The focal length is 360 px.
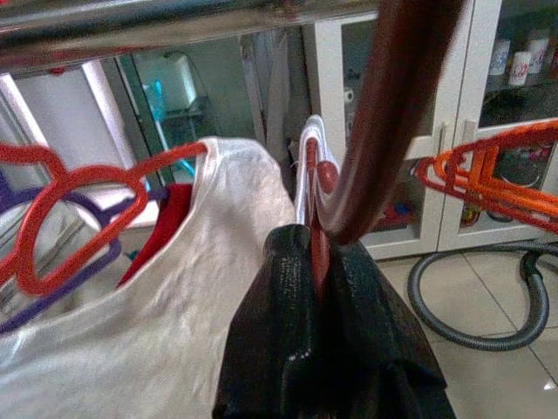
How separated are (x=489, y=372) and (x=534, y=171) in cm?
54.6

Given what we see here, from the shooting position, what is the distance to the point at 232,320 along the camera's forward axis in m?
0.067

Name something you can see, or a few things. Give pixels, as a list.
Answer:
- hanger [384, 122]

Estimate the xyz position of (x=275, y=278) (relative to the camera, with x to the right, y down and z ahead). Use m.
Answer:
(-0.001, 0.013, 0.068)

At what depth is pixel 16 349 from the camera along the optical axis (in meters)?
0.176

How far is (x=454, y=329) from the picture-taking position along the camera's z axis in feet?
3.018

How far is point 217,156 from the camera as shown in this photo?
270 mm

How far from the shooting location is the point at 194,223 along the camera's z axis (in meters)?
0.245

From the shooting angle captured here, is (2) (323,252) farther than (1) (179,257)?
No

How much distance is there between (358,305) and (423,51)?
0.042 m

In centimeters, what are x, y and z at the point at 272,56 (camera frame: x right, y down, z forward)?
(-2.3, -44.9, 102.7)

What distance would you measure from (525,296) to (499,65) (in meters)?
0.622

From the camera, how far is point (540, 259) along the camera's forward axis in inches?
41.71

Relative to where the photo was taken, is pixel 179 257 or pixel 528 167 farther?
pixel 528 167

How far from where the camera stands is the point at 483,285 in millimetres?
1024

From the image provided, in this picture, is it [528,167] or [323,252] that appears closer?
[323,252]

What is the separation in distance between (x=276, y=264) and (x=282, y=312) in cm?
1.2

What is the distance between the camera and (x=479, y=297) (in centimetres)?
99.3
